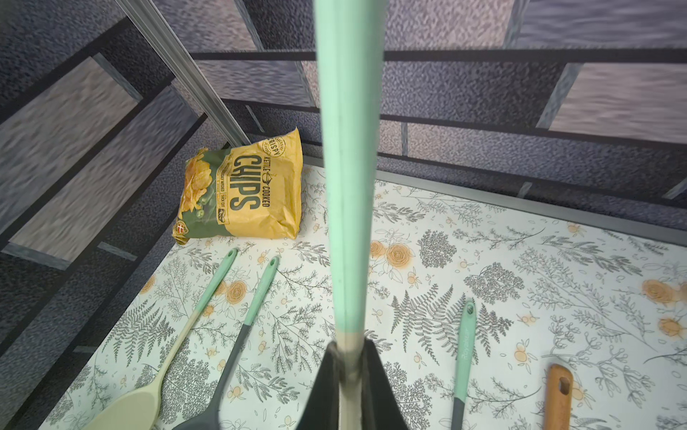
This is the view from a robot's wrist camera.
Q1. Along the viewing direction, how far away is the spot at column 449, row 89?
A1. Around 32.6 centimetres

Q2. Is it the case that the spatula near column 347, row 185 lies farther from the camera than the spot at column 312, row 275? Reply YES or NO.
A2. NO

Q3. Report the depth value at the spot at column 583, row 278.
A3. Around 32.2 centimetres

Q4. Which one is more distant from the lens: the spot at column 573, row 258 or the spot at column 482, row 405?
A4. The spot at column 573, row 258

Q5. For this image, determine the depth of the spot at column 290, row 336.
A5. Around 36.8 centimetres

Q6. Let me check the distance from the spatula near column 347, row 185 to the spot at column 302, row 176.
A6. Around 48.8 centimetres

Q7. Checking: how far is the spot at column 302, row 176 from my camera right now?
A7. Around 52.5 centimetres

